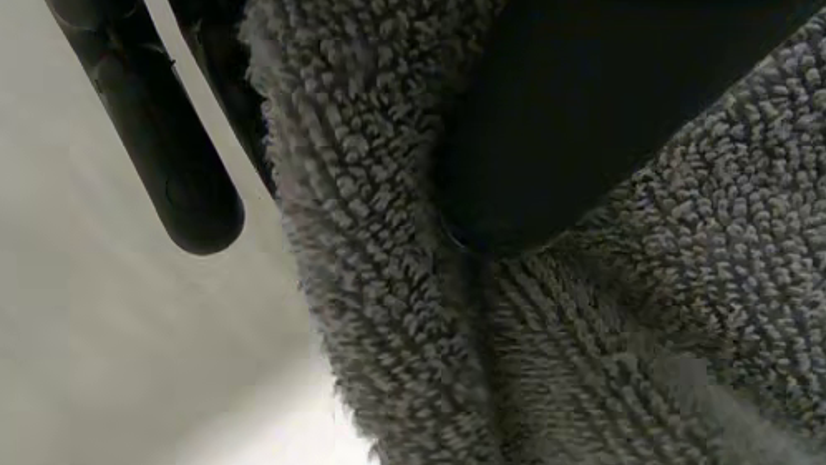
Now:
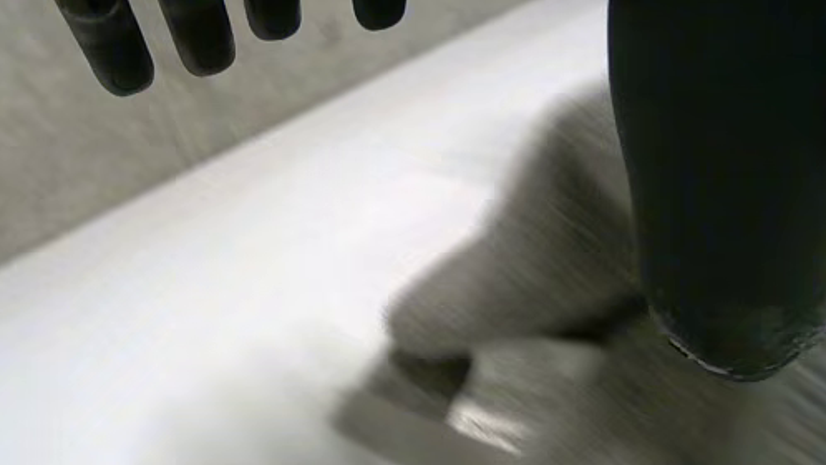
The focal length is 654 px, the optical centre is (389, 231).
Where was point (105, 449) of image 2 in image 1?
out of view
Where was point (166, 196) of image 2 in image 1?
[287, 393]
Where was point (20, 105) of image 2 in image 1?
[127, 319]
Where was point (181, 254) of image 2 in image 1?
out of view
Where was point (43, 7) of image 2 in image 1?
[142, 214]
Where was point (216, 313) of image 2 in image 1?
out of view
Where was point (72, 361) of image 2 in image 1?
out of view
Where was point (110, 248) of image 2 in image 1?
out of view
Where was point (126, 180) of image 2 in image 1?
[240, 378]
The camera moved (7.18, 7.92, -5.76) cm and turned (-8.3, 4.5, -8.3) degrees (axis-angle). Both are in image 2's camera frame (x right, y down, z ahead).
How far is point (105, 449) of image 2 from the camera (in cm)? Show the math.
In image 1: out of view, so can't triangulate
Depth ≈ 33.5 cm
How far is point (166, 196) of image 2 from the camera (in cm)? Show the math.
In image 1: (287, 393)
Lens distortion: small
Without the rotation = (287, 393) rotated by (8.3, -4.5, 8.3) degrees = (221, 278)
Parallax in y = 278 − 196 = 82 px
Pixels from centre = 278 − 231 = 47 px
Depth = (focal length × move down − pixels from centre × move ahead) / parallax = (654 × 7.92 − 47 × (-5.76)) / 82 = (5179.68 − (-270.72)) / 82 = 5450.4 / 82 = 66.5 cm
